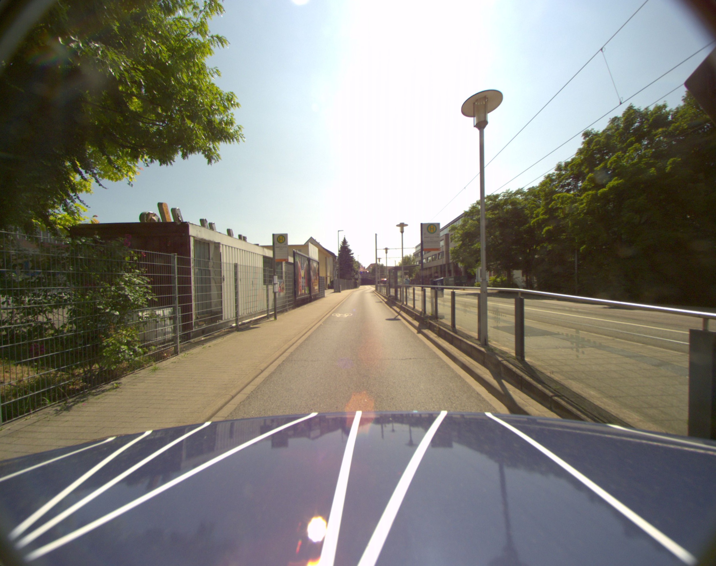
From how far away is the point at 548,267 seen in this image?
21743 millimetres

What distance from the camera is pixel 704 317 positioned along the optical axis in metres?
10.4

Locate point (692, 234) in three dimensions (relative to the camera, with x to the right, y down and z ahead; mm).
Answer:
(20767, -3176, 15657)

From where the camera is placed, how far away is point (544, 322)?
8.62 meters

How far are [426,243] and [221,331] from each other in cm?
806

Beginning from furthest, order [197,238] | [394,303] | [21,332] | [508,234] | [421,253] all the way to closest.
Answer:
1. [508,234]
2. [394,303]
3. [421,253]
4. [197,238]
5. [21,332]

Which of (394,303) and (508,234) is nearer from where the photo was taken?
(394,303)

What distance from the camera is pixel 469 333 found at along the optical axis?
21.1ft

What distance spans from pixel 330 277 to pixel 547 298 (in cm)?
4179

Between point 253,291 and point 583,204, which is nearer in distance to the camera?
point 253,291

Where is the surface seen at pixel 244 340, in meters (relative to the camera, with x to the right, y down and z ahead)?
(-3.25, 1.55, 7.07)

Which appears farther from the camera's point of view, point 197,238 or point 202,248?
point 202,248

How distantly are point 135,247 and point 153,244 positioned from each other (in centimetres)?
47

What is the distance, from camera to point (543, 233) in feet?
74.0

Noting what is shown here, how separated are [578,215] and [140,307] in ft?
74.6

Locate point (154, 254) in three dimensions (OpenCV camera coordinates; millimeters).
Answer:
(-5090, -767, 6237)

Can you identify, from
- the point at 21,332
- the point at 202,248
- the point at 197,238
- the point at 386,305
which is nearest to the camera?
the point at 21,332

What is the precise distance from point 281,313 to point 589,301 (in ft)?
67.9

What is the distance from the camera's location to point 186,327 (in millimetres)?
6166

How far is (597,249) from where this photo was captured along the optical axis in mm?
17507

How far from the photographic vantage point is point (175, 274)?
5.14m

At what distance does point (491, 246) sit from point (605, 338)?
2531 cm

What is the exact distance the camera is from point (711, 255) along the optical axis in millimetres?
14230
